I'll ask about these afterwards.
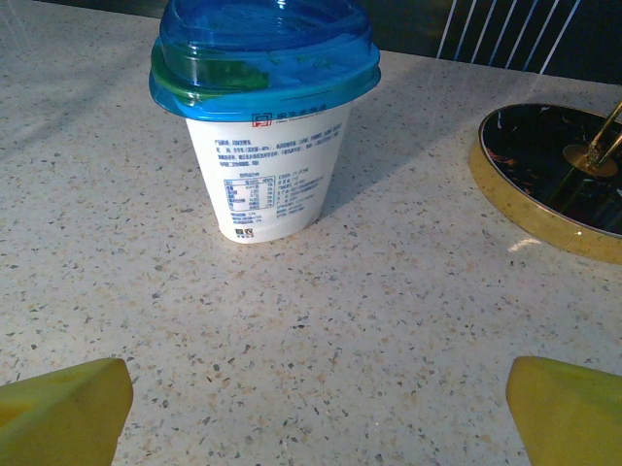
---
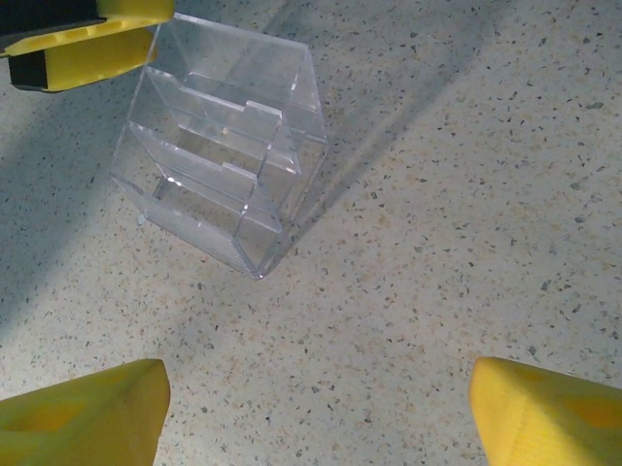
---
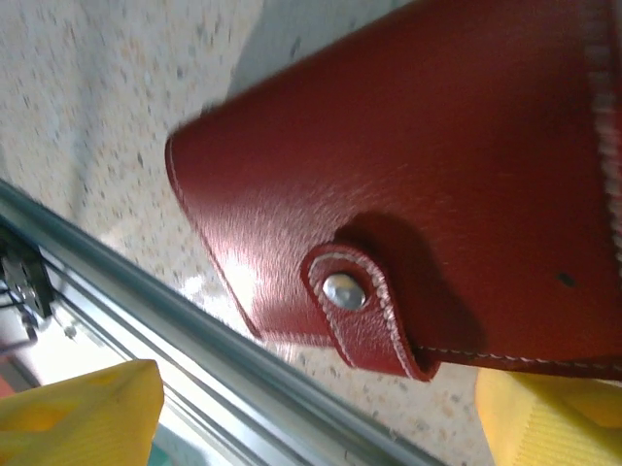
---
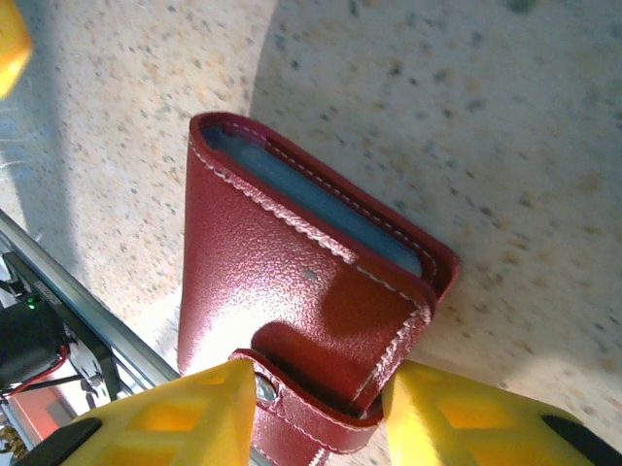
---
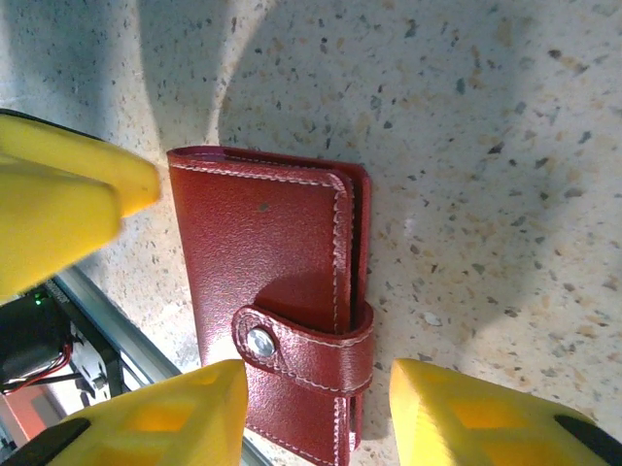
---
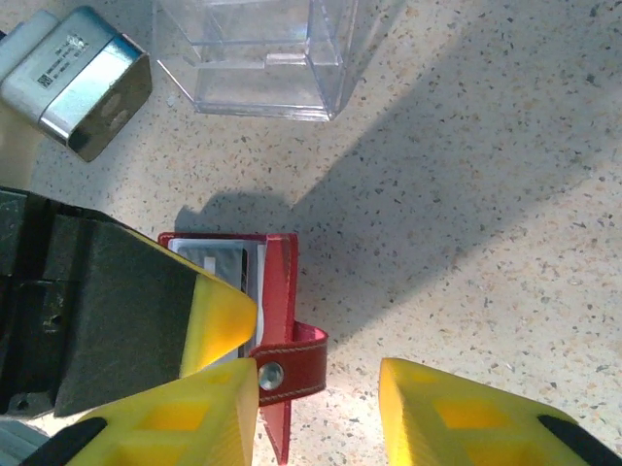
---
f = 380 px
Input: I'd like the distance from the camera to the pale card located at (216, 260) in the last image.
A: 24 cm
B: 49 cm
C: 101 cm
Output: A: 24 cm
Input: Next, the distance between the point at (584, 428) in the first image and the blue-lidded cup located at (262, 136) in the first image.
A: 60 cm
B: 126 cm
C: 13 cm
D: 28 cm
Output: C: 13 cm
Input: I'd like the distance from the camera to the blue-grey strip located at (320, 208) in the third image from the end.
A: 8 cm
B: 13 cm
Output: A: 8 cm
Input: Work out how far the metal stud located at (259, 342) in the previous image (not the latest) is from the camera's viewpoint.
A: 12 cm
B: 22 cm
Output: A: 12 cm
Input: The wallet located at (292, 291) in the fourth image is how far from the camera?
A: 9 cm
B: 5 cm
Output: A: 9 cm
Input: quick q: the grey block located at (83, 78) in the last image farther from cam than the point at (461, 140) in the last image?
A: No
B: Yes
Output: A: No
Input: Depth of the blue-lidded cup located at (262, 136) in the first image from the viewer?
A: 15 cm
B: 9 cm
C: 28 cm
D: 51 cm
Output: A: 15 cm
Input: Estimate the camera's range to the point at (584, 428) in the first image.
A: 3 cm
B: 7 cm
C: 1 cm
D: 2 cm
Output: B: 7 cm
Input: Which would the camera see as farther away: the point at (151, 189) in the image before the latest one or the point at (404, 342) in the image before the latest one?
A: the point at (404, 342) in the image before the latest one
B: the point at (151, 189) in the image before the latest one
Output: B: the point at (151, 189) in the image before the latest one
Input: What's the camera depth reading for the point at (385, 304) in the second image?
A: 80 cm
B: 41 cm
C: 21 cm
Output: C: 21 cm
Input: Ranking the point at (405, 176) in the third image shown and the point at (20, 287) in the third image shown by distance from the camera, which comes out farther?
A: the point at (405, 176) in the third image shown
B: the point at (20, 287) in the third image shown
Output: B: the point at (20, 287) in the third image shown
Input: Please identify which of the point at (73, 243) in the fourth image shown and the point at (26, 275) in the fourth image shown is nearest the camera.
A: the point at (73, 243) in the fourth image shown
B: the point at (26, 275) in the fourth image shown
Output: A: the point at (73, 243) in the fourth image shown
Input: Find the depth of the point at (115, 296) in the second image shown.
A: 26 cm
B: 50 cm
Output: A: 26 cm
